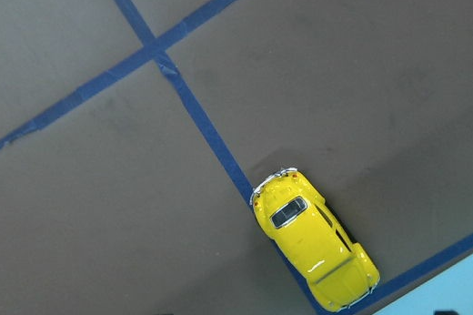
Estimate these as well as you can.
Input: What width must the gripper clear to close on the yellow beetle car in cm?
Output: About 4.4 cm
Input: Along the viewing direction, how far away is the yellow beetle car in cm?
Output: About 28.4 cm
